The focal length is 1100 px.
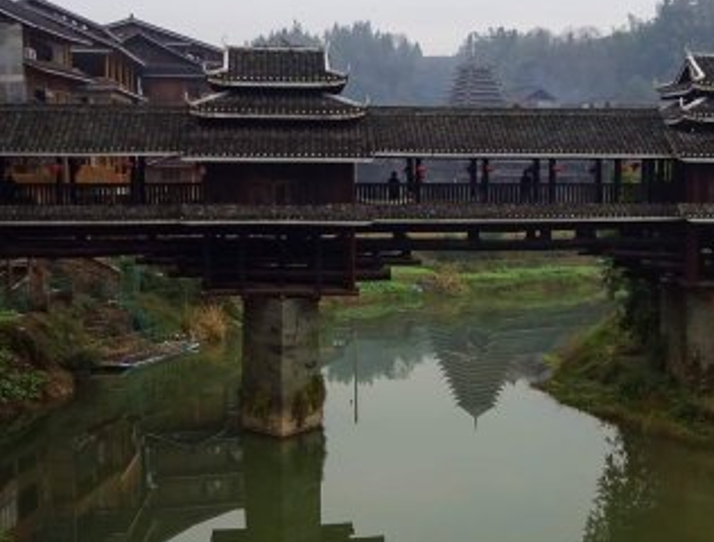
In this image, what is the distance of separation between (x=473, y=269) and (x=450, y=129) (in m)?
38.2

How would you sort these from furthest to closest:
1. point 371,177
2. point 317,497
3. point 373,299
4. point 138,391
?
point 371,177 > point 373,299 > point 138,391 > point 317,497

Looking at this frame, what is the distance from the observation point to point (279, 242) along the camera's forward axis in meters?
25.8

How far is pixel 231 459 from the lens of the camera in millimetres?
25536

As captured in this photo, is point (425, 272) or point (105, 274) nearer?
point (105, 274)

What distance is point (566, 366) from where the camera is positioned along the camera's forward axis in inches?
1342

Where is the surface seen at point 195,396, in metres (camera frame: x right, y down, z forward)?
(-4.56, 3.58, 32.01)

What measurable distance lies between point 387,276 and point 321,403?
11.9 feet

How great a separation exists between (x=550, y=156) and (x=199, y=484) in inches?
428

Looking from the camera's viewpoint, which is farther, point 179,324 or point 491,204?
point 179,324

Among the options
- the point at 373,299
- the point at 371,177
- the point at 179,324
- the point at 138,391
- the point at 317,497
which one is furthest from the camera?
the point at 371,177

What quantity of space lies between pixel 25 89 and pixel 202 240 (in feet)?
70.0

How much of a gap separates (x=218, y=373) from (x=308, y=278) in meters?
10.8

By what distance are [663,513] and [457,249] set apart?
850cm

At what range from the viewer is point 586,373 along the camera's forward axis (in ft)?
105

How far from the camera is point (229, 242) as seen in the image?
2604cm

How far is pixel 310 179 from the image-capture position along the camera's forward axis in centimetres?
2517

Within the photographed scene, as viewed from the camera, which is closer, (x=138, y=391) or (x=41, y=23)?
(x=138, y=391)

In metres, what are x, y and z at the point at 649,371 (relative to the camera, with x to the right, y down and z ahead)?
(7.81, 2.69, 28.84)

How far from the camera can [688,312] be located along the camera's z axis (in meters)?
26.8

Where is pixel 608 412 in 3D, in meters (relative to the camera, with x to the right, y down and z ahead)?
(6.59, 3.70, 28.33)

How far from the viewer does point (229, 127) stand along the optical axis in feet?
82.5

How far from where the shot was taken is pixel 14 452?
25.6 m
